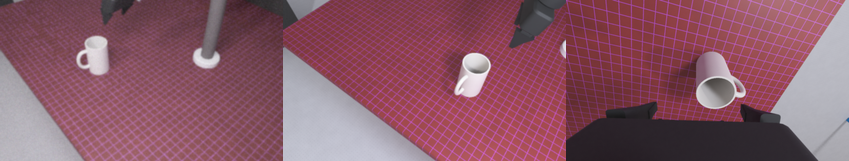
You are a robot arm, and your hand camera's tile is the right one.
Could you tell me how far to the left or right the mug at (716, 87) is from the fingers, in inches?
0.9 inches to the right
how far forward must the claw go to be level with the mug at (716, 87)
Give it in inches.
6.6 inches
